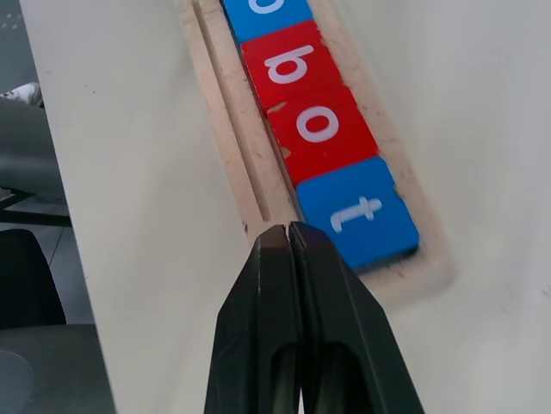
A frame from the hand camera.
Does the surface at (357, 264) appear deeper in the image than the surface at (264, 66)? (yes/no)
No
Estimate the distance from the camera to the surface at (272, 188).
Looks like 11.7 centimetres.
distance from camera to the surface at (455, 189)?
The depth is 11.8 centimetres.
